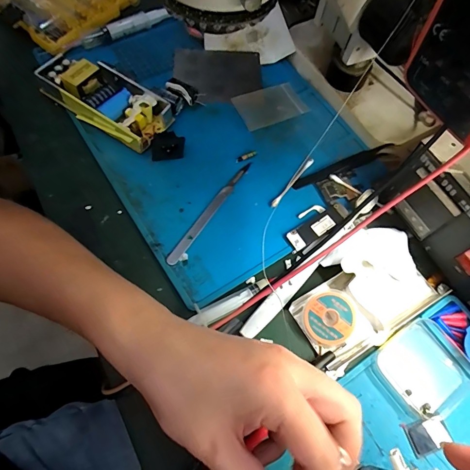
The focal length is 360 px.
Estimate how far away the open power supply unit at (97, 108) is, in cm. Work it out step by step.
Edge pixels: (44, 63), (160, 132)
Physical size ≈ 13.9 cm
Size in the image = √((160 - 44)² + (132 - 63)²) = 135 px
Depth = focal length × physical size / size in the image = 360 × 13.9 / 135 = 37.1 cm
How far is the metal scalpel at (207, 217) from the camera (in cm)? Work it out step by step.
Edge pixels: (249, 163), (168, 264)
Physical size ≈ 12.1 cm
Size in the image = √((249 - 168)² + (264 - 163)²) = 129 px
Depth = focal length × physical size / size in the image = 360 × 12.1 / 129 = 33.8 cm
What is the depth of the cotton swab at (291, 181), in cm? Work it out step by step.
Edge pixels: (312, 158), (271, 207)
Physical size ≈ 6.3 cm
Size in the image = √((312 - 271)² + (207 - 158)²) = 64 px
Depth = focal length × physical size / size in the image = 360 × 6.3 / 64 = 35.4 cm
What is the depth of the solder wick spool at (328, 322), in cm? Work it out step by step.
Edge pixels: (329, 290), (328, 348)
Physical size ≈ 4.8 cm
Size in the image = √((329 - 328)² + (348 - 290)²) = 58 px
Depth = focal length × physical size / size in the image = 360 × 4.8 / 58 = 29.8 cm
